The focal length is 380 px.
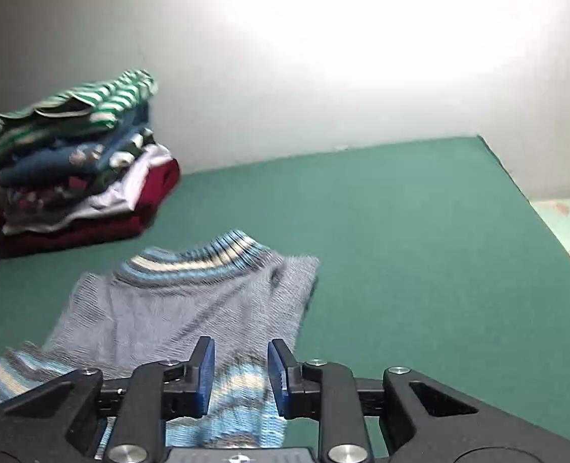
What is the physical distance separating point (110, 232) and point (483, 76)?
24.44 inches

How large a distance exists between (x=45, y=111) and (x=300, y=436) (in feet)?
1.57

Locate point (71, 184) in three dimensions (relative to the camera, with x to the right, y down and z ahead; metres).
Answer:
(-0.274, -0.066, 0.429)

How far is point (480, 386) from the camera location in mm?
206

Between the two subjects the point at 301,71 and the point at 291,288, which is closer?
the point at 291,288

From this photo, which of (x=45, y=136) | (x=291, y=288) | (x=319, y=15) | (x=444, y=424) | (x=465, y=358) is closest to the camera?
(x=444, y=424)

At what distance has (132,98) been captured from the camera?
465 mm

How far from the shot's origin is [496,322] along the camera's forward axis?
248 mm

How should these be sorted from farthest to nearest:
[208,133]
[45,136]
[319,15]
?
[208,133] > [319,15] > [45,136]

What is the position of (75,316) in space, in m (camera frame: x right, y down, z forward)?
(-0.193, 0.077, 0.303)

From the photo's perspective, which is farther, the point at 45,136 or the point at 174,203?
the point at 174,203

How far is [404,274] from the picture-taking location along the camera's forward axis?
1.036ft

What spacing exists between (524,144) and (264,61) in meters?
0.47

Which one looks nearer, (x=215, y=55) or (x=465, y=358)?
(x=465, y=358)

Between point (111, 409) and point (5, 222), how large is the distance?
1.901 feet

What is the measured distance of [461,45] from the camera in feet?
1.65

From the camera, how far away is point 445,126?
1.885ft

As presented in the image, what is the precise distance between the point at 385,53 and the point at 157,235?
17.10 inches

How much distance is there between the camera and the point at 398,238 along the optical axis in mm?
365

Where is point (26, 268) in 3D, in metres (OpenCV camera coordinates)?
(-0.374, 0.048, 0.453)

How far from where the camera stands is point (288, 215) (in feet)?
1.45

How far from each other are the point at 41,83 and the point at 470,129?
77.7 centimetres

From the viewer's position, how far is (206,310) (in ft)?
0.99
